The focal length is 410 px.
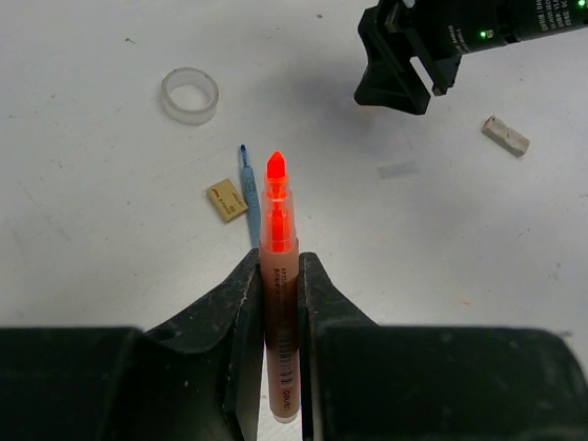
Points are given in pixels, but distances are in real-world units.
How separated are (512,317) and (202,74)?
381 millimetres

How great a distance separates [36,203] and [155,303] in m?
0.124

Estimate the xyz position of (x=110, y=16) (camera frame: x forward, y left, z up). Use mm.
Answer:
(395, 177, 197)

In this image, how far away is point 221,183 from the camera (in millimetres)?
359

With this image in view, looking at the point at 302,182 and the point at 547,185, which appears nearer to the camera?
the point at 302,182

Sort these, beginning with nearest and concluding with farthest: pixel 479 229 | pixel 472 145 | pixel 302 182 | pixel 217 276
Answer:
pixel 217 276
pixel 302 182
pixel 479 229
pixel 472 145

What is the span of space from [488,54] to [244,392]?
1.800 feet

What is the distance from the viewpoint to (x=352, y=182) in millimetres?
406

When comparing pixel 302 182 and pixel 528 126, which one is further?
pixel 528 126

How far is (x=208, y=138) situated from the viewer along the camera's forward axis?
0.383 metres

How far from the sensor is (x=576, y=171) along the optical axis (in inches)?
19.10

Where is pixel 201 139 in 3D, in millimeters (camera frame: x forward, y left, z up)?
(381, 85, 75)

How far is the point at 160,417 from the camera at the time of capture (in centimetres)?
4.8

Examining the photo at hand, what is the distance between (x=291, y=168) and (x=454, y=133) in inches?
7.79

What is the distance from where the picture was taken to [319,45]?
1.464 ft

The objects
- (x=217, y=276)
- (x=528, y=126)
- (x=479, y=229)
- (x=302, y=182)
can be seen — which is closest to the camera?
(x=217, y=276)

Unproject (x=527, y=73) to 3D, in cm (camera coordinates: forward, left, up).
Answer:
(51.5, -29.8, 18.8)

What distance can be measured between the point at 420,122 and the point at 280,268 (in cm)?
38.3

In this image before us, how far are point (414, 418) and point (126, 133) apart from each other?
38.1 centimetres

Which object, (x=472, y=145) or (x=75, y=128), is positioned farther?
(x=472, y=145)

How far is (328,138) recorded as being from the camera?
41.4 centimetres

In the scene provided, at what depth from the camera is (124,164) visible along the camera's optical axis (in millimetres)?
356

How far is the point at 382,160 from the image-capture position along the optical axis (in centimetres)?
42.2
